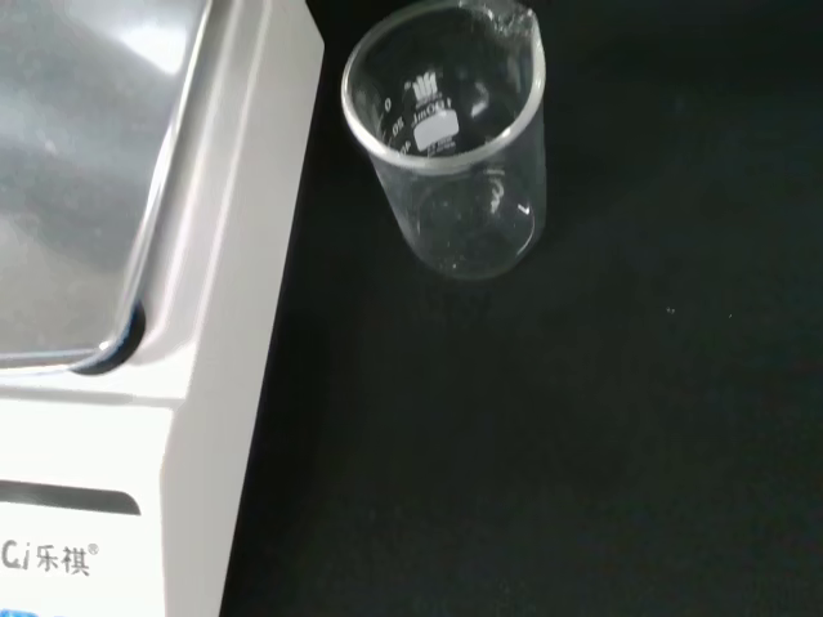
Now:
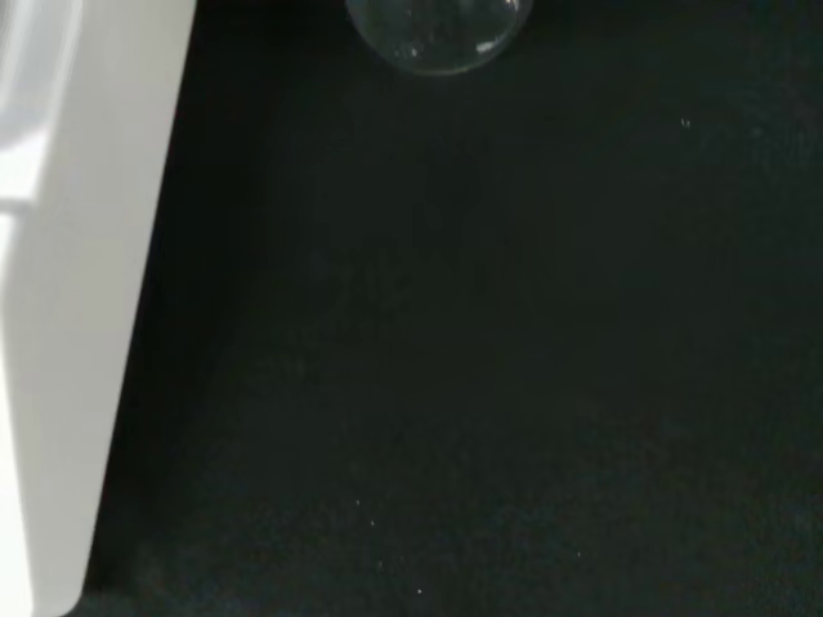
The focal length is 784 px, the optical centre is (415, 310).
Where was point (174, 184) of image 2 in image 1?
[274, 368]
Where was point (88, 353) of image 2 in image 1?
[214, 506]
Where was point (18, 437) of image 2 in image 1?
[167, 573]
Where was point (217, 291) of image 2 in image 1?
[307, 452]
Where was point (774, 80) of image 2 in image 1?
[742, 274]
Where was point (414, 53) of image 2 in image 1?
[454, 266]
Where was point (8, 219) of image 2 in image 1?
[170, 411]
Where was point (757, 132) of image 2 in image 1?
[731, 315]
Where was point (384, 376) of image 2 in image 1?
[440, 520]
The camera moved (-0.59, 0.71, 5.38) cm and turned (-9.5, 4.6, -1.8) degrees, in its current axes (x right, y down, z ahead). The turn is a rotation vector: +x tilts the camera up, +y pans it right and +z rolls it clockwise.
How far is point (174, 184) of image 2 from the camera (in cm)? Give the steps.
In image 1: (274, 368)
Lens distortion: small
Without the rotation = (274, 368) rotated by (9.5, -4.6, 1.8) degrees = (208, 232)
Shift in y = 232 − 184 = 48 px
Pixels from centre = 232 − 310 = -78 px
Depth = (focal length × move down − pixels from centre × move ahead) / shift = (784 × 0.71 − (-78) × 5.38) / 48 = (556.64 − (-419.64)) / 48 = 976.28 / 48 = 20.3 cm
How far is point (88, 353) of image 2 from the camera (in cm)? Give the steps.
In image 1: (214, 506)
Lens distortion: small
Without the rotation = (214, 506) rotated by (9.5, -4.6, 1.8) degrees = (148, 368)
Shift in x = 148 − 88 = 60 px
Pixels from centre = 148 − 415 = -267 px
Depth = (focal length × move right − pixels from centre × move ahead) / shift = (784 × (-0.59) − (-267) × 5.38) / 60 = (-462.56 − (-1436.46)) / 60 = 973.9 / 60 = 16.2 cm
